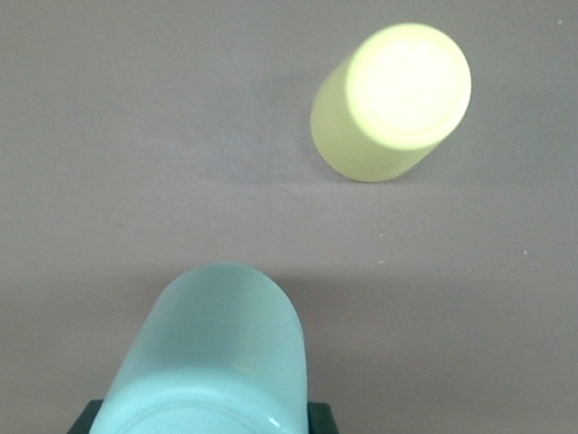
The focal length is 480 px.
Question: Quick check: width of the yellow cup?
[A] 0.264 m
[B] 0.571 m
[C] 0.122 m
[D] 0.056 m
Answer: D

